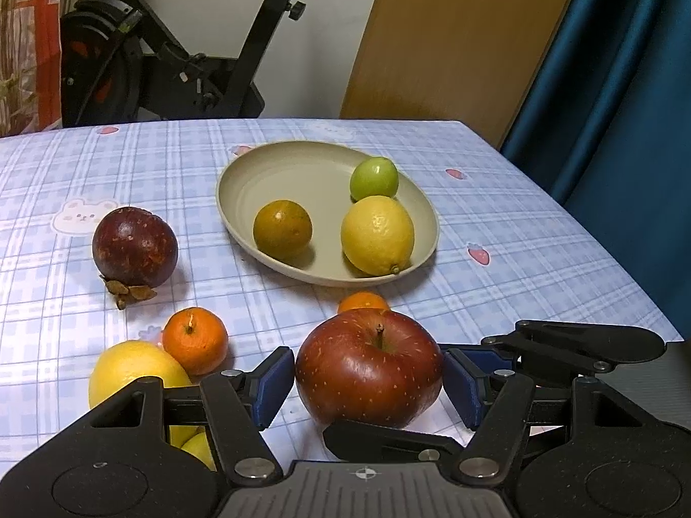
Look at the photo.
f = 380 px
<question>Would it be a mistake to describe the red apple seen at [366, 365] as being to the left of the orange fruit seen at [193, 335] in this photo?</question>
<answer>yes</answer>
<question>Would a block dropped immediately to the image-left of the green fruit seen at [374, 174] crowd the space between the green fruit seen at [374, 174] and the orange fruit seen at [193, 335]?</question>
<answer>yes</answer>
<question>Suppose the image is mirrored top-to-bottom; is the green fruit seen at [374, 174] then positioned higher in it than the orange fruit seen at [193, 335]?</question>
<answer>no</answer>
